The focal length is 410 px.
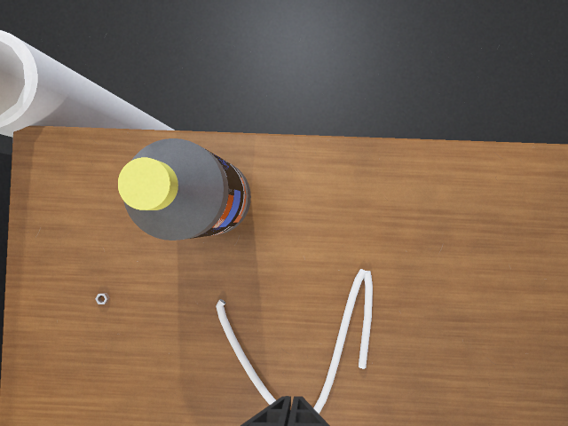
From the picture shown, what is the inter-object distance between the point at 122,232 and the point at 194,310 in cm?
9.9

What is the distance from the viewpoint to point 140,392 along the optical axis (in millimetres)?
386

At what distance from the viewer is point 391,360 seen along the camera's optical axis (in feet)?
1.188

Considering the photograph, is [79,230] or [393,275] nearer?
[393,275]

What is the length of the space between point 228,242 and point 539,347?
0.296 meters

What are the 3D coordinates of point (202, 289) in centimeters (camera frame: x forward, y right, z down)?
(38.1, -7.4, 7.1)

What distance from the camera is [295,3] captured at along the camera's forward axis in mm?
1008

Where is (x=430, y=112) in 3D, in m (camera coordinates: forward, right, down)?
(0.968, 0.359, -0.246)

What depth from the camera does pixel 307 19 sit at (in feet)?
3.294

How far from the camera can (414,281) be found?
0.361 m

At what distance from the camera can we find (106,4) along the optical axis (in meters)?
1.058

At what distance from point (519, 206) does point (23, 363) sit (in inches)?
18.81

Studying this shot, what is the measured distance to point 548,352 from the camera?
1.140ft

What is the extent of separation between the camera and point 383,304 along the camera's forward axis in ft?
1.193

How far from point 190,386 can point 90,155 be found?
23.3 centimetres

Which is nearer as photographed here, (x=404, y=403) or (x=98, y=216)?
(x=404, y=403)

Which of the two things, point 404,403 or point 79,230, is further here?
point 79,230
